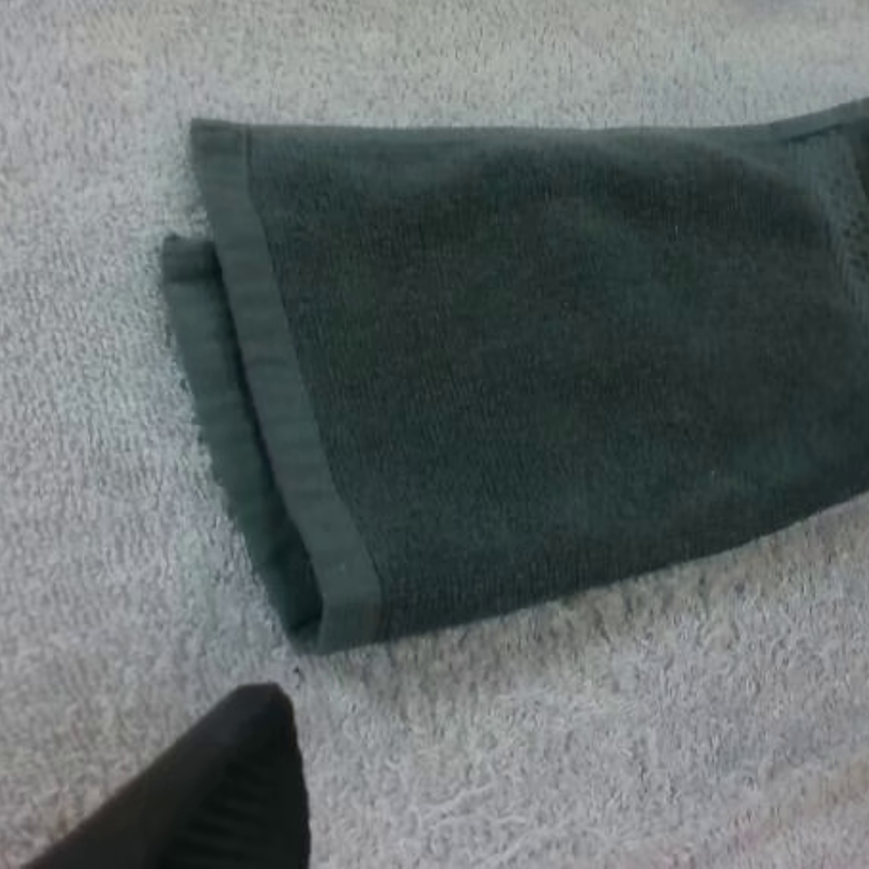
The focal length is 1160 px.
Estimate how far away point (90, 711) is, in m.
0.255
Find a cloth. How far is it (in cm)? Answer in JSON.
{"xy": [508, 370], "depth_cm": 33.1}
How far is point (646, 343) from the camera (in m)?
0.358
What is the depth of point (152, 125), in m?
0.308
